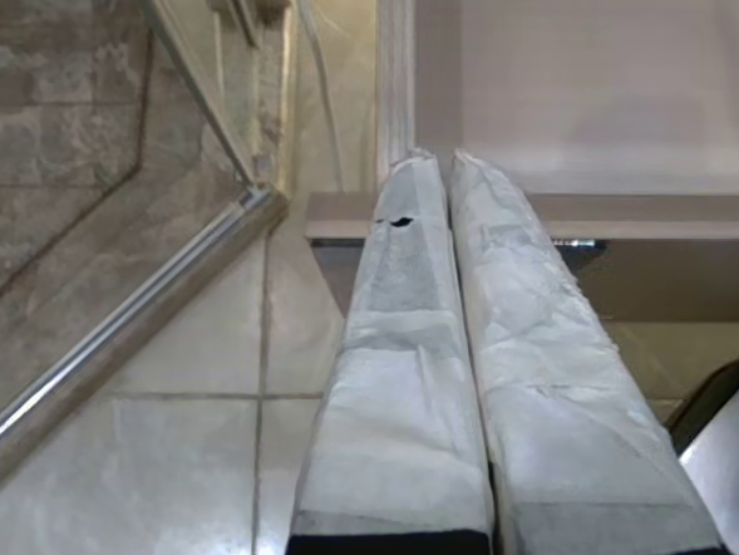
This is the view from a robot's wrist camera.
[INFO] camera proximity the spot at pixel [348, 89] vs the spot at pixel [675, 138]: The spot at pixel [675, 138].
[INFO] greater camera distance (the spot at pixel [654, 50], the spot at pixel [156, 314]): The spot at pixel [156, 314].
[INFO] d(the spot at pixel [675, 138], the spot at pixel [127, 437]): 0.462 m.
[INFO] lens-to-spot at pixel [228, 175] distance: 0.669 m.
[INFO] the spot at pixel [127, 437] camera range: 0.654 m.
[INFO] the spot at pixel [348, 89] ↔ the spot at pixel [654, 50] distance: 0.302 m.
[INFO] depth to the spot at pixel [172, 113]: 0.698 m.
